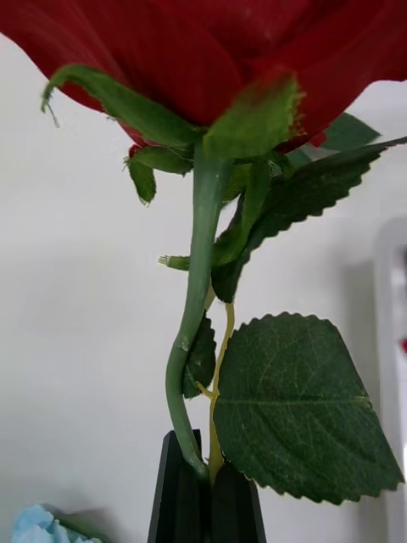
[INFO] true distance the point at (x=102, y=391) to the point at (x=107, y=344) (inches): 1.7
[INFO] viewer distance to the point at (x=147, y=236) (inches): 11.5
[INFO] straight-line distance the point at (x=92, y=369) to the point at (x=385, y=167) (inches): 12.2
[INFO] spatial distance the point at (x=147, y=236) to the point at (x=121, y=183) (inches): 2.0
